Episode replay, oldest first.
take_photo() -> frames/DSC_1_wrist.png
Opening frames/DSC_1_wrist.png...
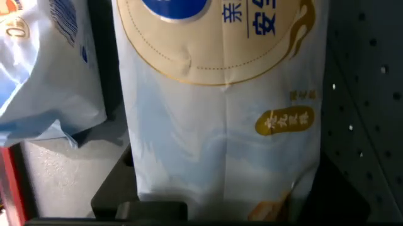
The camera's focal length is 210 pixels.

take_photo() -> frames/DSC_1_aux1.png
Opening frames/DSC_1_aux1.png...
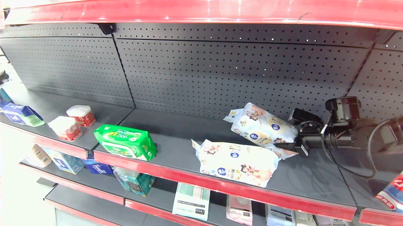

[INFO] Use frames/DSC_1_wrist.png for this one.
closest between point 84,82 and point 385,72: point 84,82
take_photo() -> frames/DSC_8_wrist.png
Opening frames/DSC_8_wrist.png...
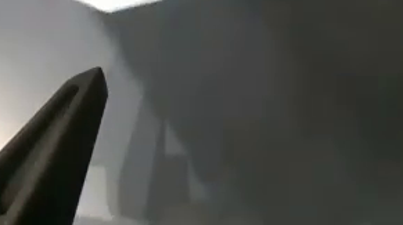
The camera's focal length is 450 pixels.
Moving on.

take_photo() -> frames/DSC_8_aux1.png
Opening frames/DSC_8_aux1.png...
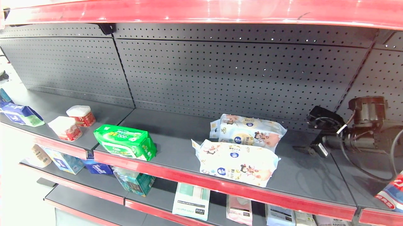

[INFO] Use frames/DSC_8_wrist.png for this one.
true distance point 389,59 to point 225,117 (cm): 10.0
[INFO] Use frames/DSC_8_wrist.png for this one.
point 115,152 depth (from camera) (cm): 20.2
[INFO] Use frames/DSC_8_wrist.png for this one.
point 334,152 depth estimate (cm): 23.0
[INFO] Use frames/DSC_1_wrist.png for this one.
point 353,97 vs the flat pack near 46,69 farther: point 353,97
